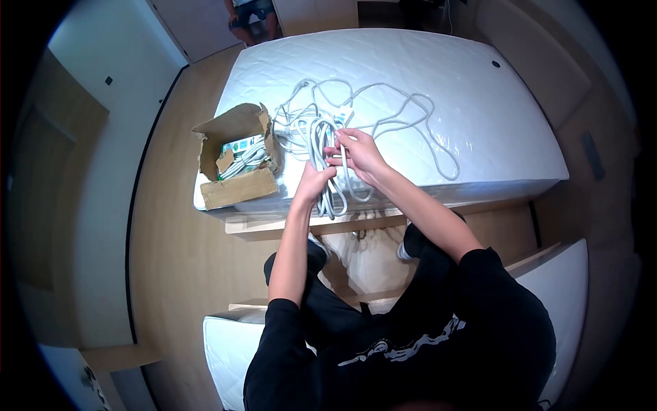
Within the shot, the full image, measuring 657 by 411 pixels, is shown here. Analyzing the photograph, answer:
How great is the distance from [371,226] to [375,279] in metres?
0.28

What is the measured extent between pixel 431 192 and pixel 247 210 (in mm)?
655

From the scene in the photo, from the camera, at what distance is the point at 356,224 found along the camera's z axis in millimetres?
1093

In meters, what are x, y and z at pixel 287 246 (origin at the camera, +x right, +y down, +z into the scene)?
(-0.077, 0.082, 0.399)

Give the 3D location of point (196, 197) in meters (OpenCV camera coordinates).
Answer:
(-0.547, -0.029, 0.763)

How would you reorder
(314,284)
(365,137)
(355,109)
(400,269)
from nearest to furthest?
(365,137) → (314,284) → (355,109) → (400,269)

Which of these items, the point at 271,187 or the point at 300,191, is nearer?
the point at 300,191

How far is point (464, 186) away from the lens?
0.62 m

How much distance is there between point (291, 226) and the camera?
40.3 centimetres

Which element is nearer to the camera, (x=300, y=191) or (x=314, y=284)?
(x=300, y=191)

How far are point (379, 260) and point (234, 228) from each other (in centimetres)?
73.8

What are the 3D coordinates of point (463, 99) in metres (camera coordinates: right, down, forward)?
(0.611, -0.466, 0.706)

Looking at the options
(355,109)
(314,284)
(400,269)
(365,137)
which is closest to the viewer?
(365,137)

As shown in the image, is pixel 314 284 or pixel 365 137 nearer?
pixel 365 137

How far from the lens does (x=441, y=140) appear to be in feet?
2.21

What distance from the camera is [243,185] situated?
1.995 ft

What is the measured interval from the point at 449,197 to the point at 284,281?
591 millimetres

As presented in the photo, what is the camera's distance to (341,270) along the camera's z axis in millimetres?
1046

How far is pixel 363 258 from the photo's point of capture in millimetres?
1056

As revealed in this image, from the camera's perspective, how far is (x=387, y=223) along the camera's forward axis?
1075mm

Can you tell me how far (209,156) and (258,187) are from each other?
1.084 feet

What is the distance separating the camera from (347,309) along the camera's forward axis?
1.647ft

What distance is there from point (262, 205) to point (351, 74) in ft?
2.25
